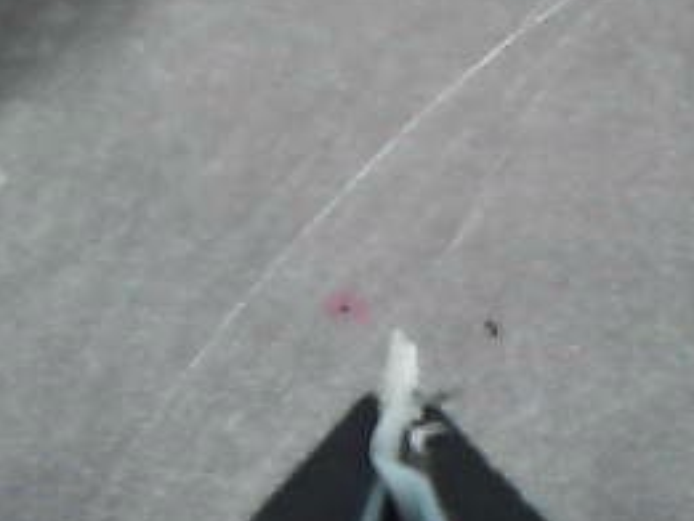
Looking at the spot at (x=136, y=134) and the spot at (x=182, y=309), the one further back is the spot at (x=136, y=134).
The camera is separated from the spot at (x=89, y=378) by 28.2 cm.
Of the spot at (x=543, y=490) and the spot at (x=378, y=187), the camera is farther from the spot at (x=378, y=187).
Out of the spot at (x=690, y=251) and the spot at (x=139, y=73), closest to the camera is the spot at (x=690, y=251).
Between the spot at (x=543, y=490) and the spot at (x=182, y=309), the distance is 10.0 cm.
